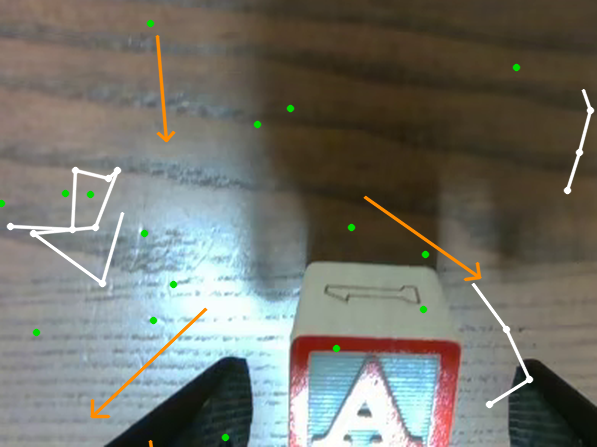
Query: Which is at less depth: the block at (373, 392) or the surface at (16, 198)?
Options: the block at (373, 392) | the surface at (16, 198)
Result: the block at (373, 392)
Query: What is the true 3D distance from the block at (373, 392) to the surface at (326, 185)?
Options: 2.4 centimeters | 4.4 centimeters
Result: 4.4 centimeters
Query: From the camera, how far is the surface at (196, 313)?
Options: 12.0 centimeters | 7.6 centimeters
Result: 12.0 centimeters
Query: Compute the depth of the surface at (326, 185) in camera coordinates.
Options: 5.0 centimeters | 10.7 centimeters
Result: 10.7 centimeters
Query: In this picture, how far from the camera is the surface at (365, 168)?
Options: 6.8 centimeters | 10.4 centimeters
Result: 10.4 centimeters
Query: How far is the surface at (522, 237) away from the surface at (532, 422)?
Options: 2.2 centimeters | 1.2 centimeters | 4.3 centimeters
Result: 4.3 centimeters
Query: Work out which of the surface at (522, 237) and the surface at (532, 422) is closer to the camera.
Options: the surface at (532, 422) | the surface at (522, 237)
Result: the surface at (532, 422)
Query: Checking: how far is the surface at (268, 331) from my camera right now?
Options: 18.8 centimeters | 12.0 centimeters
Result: 12.0 centimeters
